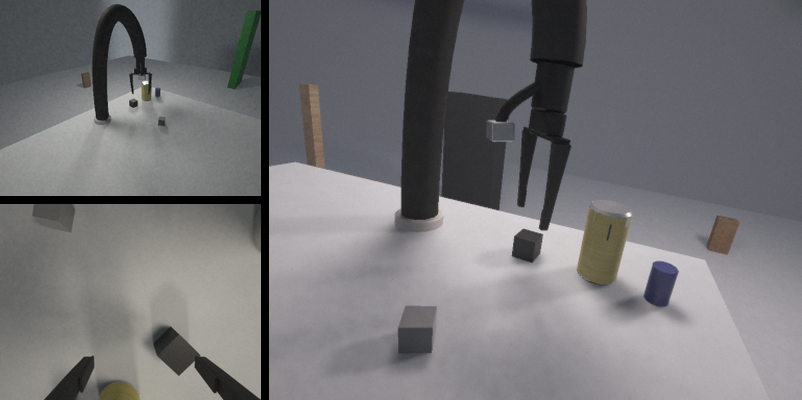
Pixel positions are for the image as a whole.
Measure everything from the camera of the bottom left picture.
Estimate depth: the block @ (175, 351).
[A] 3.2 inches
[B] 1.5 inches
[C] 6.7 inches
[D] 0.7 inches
C
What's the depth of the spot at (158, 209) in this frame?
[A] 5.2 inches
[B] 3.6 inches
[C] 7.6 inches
C
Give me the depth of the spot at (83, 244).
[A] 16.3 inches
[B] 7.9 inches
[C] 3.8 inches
B
